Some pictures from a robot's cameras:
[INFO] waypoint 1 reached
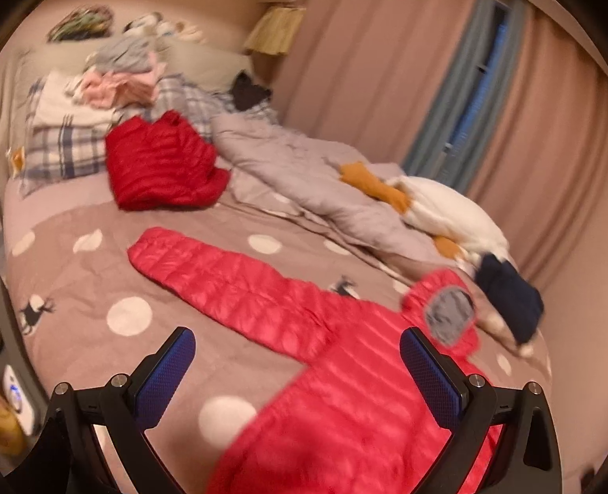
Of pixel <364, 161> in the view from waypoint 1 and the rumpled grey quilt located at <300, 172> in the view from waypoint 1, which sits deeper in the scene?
Pixel <364, 161> in the view from waypoint 1.
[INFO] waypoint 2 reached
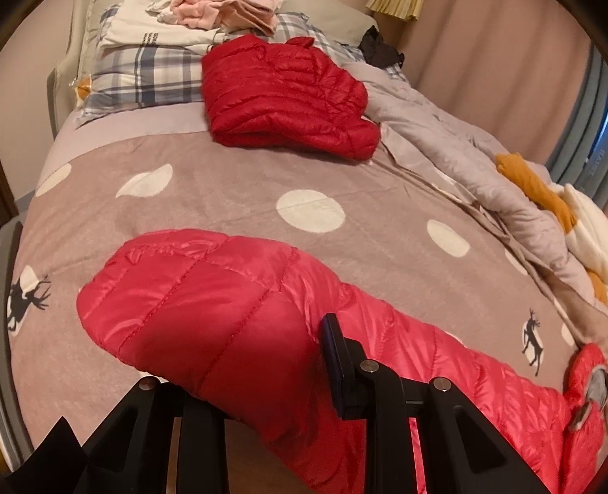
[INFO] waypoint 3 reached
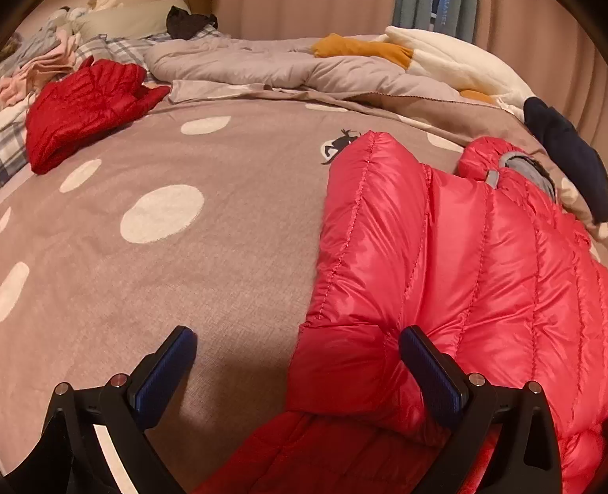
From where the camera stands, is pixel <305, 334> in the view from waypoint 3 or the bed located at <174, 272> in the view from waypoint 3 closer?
Pixel <305, 334> in the view from waypoint 3.
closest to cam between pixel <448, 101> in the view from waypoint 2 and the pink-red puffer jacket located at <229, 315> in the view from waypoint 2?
The pink-red puffer jacket located at <229, 315> in the view from waypoint 2.
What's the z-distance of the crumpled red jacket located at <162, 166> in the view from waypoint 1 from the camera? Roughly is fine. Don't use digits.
Forty-five centimetres.
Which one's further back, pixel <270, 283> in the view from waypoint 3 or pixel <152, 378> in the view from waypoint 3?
Pixel <270, 283> in the view from waypoint 3.
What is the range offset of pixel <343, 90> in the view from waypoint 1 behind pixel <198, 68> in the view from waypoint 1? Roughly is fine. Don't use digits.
Thirty-five centimetres.
